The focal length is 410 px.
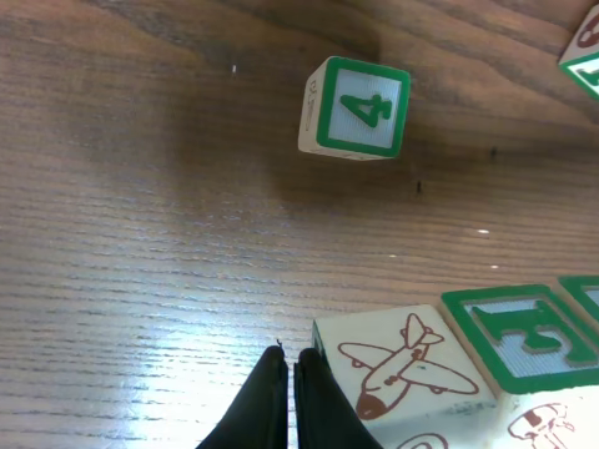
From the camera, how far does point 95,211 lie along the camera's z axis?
5.85 inches

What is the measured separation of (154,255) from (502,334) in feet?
0.396

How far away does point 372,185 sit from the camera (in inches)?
6.67

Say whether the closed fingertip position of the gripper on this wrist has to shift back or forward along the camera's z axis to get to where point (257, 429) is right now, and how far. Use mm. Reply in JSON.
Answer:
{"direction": "back", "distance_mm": 36}

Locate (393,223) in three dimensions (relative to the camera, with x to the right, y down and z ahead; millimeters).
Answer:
(40, 0, 174)

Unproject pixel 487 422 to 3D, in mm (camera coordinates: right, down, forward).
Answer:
(38, 40, 81)

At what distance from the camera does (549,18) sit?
0.177 metres

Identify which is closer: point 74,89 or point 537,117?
point 74,89

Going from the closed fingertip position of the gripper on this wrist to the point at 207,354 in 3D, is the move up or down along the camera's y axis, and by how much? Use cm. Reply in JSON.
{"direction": "down", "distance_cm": 1.9}

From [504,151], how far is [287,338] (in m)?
0.125

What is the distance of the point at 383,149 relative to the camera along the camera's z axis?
13.7 centimetres

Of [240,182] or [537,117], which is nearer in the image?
[240,182]

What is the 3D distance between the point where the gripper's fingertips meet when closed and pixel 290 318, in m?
0.074

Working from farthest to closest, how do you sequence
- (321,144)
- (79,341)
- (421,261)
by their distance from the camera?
(421,261)
(79,341)
(321,144)

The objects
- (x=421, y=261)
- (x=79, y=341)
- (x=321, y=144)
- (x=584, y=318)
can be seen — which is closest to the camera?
(x=584, y=318)

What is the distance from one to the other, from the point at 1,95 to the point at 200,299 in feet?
0.332

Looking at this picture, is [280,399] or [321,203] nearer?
[280,399]

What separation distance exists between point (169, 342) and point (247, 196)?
0.066 meters

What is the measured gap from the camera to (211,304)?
6.37 inches

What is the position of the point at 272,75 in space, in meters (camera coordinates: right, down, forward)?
(-0.010, -0.057, 0.156)

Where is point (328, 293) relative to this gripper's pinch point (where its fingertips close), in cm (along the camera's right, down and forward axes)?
(1.5, -0.5, 7.6)

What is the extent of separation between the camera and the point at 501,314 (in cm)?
9.4

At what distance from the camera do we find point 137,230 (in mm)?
153

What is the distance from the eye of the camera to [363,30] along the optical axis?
0.161 meters

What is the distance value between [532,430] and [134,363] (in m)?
0.136

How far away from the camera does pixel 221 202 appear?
6.21 inches
